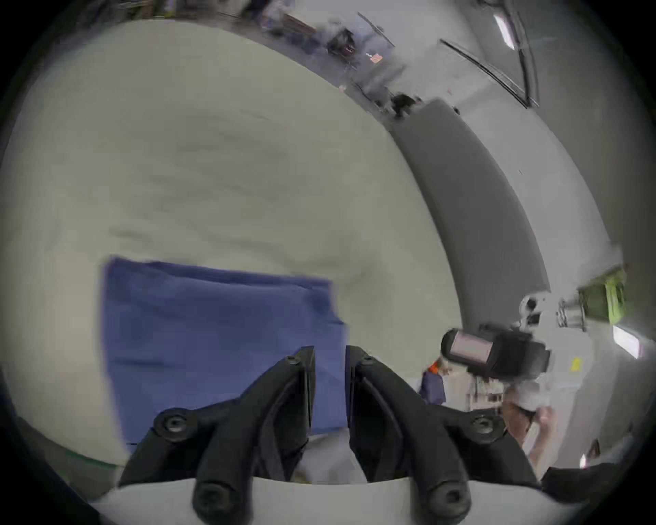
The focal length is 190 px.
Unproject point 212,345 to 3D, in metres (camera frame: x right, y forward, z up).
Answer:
(-0.120, 0.166, -0.085)

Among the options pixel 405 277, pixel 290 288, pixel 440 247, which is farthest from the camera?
pixel 440 247

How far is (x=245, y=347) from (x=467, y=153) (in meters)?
1.277

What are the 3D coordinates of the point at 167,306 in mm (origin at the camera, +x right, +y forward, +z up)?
(-158, 146, -43)

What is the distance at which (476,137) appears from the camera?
2.436 ft

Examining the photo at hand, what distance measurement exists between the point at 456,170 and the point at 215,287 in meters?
1.206

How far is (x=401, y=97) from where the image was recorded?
11.351 feet

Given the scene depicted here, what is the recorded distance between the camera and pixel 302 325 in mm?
247

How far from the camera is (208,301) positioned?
0.180 m

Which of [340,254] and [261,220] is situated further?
[340,254]

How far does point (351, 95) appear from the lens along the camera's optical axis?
3477 millimetres

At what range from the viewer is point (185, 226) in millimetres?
191

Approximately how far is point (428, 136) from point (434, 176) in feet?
1.035

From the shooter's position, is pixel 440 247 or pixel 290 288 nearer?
pixel 290 288

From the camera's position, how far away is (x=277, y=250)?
27.1 centimetres

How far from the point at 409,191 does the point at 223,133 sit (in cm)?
85.5

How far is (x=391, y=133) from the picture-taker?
3.929 feet

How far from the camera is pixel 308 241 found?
0.317 meters

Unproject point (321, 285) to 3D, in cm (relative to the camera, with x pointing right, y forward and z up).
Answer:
(-1.0, 29.4, -3.4)

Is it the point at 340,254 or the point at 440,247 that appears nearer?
the point at 340,254

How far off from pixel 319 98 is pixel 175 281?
0.843 meters

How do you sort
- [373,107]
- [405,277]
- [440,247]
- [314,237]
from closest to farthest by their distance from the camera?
[314,237]
[405,277]
[440,247]
[373,107]

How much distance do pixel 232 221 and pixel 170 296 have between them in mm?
126
